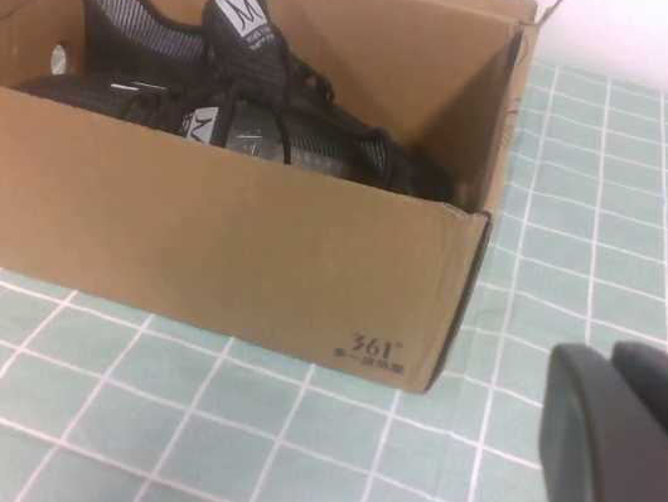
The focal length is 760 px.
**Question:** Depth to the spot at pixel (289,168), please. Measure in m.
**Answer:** 0.333

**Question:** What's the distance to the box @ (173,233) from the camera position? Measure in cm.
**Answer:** 38.0

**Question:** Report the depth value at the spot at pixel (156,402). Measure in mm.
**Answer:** 397

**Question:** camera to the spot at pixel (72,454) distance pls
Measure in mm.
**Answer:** 369

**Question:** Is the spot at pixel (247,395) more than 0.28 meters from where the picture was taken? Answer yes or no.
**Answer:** Yes

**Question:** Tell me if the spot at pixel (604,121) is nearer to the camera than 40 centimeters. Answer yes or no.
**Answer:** No

